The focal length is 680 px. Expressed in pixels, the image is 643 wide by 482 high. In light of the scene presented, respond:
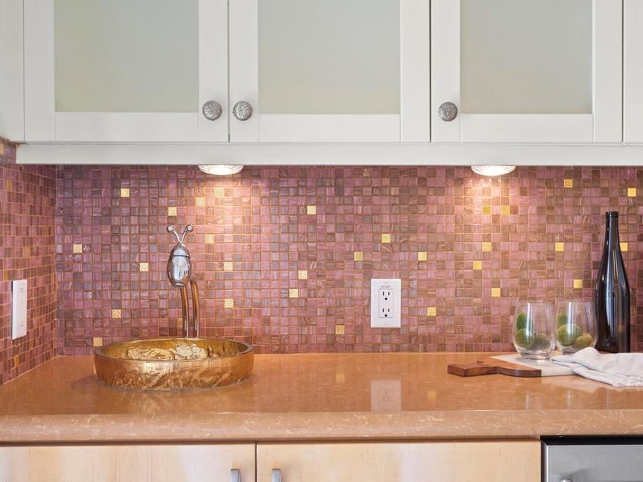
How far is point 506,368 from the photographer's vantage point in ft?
4.88

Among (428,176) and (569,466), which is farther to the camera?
(428,176)

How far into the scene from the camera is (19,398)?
50.7 inches

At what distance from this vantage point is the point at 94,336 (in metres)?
1.75

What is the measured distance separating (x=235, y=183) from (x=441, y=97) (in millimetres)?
589

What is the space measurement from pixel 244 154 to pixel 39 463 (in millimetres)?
718

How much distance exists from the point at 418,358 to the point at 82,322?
2.83ft

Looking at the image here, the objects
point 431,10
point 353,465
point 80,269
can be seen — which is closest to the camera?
point 353,465

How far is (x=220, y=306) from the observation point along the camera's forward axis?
175cm

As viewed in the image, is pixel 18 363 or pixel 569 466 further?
pixel 18 363

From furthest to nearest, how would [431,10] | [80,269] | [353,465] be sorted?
[80,269] → [431,10] → [353,465]

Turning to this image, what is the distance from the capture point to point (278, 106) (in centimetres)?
144

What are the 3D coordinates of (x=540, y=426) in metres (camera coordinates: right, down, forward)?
(0.38, 0.32, 1.17)

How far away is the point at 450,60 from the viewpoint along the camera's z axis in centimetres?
143

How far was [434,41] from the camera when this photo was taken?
1436 millimetres

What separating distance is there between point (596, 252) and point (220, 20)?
1.11m

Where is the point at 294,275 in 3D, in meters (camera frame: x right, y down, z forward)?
(-0.07, 0.09, 1.75)

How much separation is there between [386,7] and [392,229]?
565mm

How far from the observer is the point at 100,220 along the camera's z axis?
1743 mm

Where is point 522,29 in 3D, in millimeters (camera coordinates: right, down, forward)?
(436, -459, 1465)

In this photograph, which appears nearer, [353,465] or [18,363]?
[353,465]

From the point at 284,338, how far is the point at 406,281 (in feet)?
1.14

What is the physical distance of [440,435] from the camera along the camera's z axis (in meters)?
1.18
